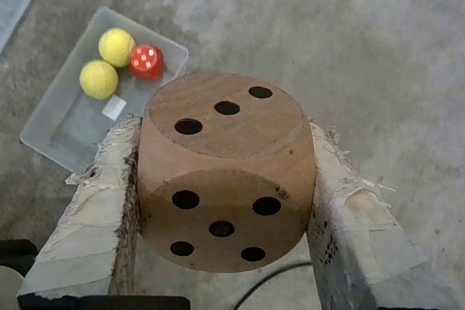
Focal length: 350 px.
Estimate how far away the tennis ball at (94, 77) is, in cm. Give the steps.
True size ~ 6.6 cm
Opposite edges: (81, 70), (116, 88)
Apparent size = sqrt((116 - 81)**2 + (88 - 70)**2) = 39 px
Depth = focal length * true size / apparent size = 350 * 6.6 / 39 = 59.2 cm
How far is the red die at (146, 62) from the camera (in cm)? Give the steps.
True size ~ 5.9 cm
Opposite edges: (145, 79), (148, 44)
Apparent size = sqrt((148 - 145)**2 + (79 - 44)**2) = 35 px
Depth = focal length * true size / apparent size = 350 * 5.9 / 35 = 59.0 cm
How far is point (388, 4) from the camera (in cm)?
65.8
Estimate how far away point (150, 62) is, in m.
0.602
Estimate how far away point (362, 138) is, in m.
0.620
